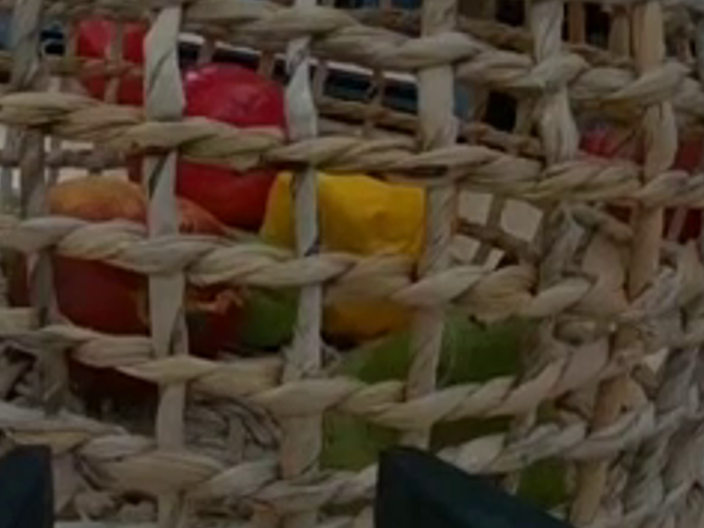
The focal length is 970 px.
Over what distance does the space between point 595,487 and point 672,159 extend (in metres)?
0.07

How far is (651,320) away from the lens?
22.6cm

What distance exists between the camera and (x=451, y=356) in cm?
21.4

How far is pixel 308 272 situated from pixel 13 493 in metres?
0.11

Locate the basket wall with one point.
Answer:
(255, 231)

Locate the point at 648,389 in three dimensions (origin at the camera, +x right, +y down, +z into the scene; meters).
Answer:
(0.067, 0.030, 0.244)

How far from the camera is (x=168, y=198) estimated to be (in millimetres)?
189

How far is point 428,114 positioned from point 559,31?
3.4 centimetres

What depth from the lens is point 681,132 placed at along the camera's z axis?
0.766 feet

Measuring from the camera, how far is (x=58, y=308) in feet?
0.69

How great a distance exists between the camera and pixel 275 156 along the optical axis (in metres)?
0.19

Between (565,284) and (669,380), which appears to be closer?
(565,284)

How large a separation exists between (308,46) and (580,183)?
61 millimetres

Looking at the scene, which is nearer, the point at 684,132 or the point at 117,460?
the point at 117,460

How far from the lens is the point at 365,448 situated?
0.684 feet

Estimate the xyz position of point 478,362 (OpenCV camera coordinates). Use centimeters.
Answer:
(2.6, 2.1, 21.6)

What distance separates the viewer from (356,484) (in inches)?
8.01

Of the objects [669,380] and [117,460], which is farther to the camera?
[669,380]
